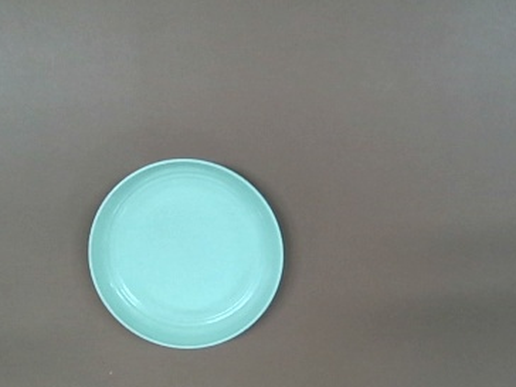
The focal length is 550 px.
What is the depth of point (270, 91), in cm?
55.3
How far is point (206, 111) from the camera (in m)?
0.558
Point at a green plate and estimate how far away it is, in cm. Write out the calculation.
Position in the image: (186, 253)
Edges: (88, 254), (284, 254)
Apparent size = 284 - 88 = 196 px
Actual size ≈ 20.0 cm
Distance from the camera = focal length × actual size / apparent size = 550 × 20.0 / 196 = 56.1 cm
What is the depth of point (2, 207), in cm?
58.1
